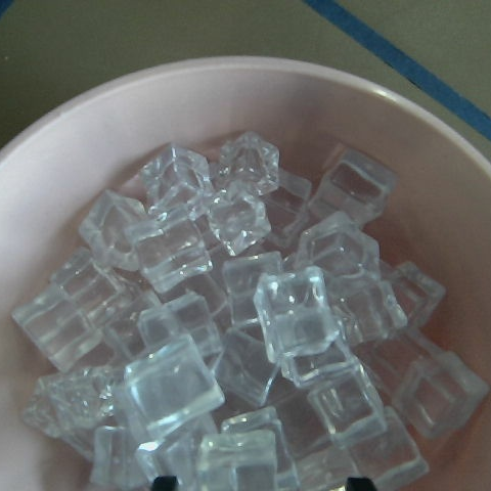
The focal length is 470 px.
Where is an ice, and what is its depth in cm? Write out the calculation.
Location: (114, 210)
Opposite edges: (105, 264), (118, 195)
Apparent span = sqrt((118 - 105)**2 + (264 - 195)**2) = 70 px
Actual span ~ 2.8 cm
Distance = focal length * actual span / apparent span = 470 * 2.8 / 70 = 18.8 cm
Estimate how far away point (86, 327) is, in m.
0.182
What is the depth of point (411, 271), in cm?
19.1
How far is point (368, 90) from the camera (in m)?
0.140
